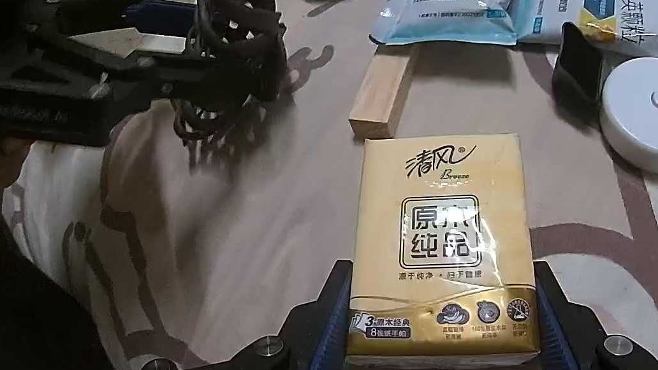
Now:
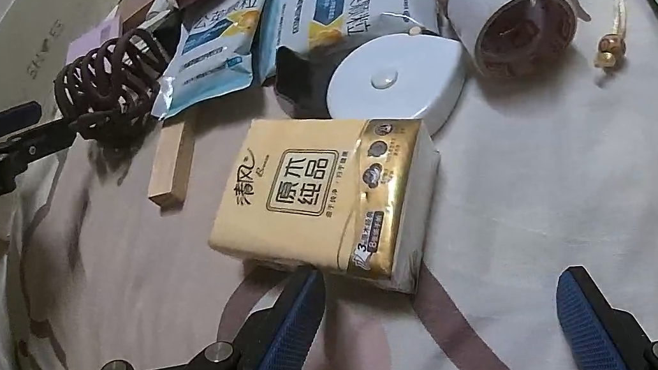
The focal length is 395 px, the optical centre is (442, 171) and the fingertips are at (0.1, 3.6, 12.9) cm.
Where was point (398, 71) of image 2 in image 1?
out of view
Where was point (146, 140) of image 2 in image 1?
[349, 60]
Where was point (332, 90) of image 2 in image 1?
[608, 89]
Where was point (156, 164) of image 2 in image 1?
[366, 87]
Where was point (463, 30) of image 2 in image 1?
out of view
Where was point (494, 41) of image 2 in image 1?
out of view
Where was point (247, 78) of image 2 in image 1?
[510, 36]
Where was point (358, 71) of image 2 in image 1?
[637, 82]
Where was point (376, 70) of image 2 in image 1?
[656, 89]
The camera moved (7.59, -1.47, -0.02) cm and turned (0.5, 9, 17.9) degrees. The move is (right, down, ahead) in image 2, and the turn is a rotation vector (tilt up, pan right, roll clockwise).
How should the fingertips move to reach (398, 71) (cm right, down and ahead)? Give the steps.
Match in image 1: out of view, so can't triangulate
Depth by eye: about 15.1 cm
Right of the camera = (x - centre x) * depth / focal length = (398 - 442) * 15.1 / 395 = -1.7 cm
Down from the camera = (y - centre y) * depth / focal length = (71 - 171) * 15.1 / 395 = -3.8 cm
Offset = (right, down, depth) - fingertips = (-1.7, -3.8, 15.1) - (0.1, 3.6, 12.9) = (-1.8, -7.4, 2.2) cm
Between the fingers? no
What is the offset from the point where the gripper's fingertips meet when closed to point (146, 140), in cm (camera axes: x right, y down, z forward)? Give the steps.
Match in image 1: (349, 60)
Lens distortion: too large to triangulate
Depth by eye: about 18.6 cm
Right of the camera: about -17.6 cm
Down from the camera: about -1.8 cm
Offset = (right, down, depth) - fingertips = (-17.6, -1.8, 18.6) - (0.1, 3.6, 12.9) = (-17.7, -5.4, 5.7) cm
Between the fingers? no
